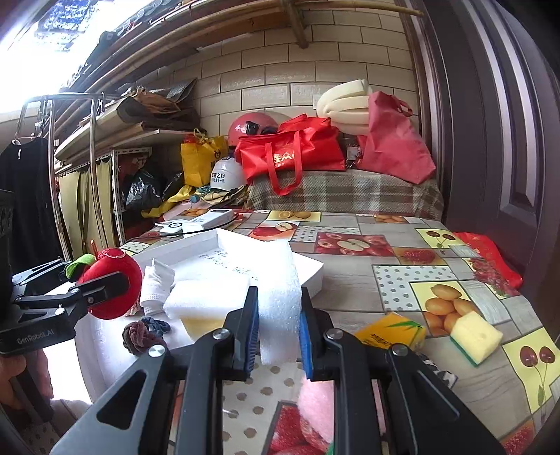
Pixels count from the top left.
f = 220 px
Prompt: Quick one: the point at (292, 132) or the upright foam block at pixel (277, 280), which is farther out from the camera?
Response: The point at (292, 132)

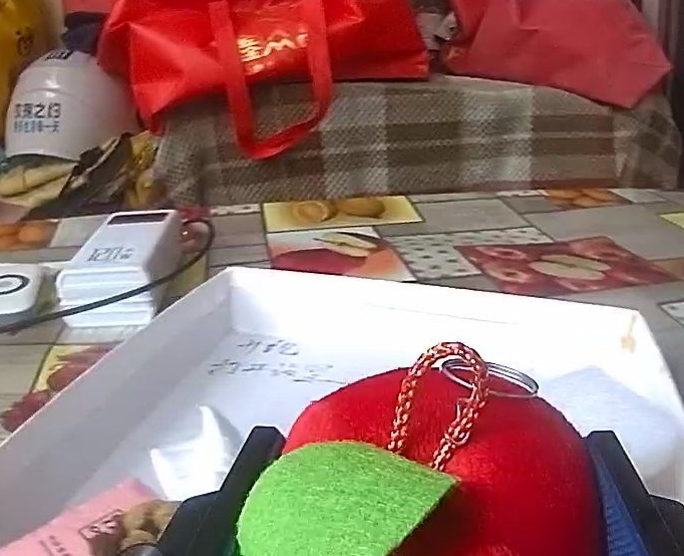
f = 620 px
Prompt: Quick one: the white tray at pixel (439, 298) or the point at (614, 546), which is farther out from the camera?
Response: The white tray at pixel (439, 298)

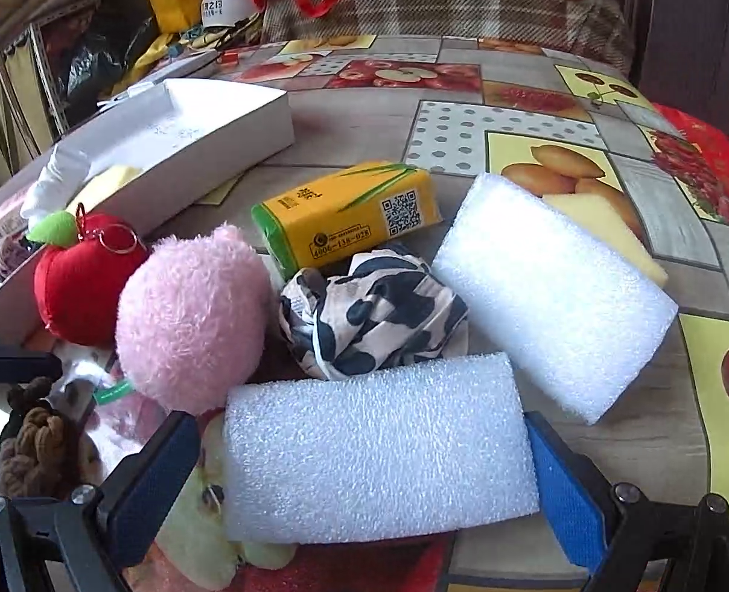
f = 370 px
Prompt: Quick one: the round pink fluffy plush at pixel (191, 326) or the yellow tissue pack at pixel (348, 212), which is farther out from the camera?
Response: The yellow tissue pack

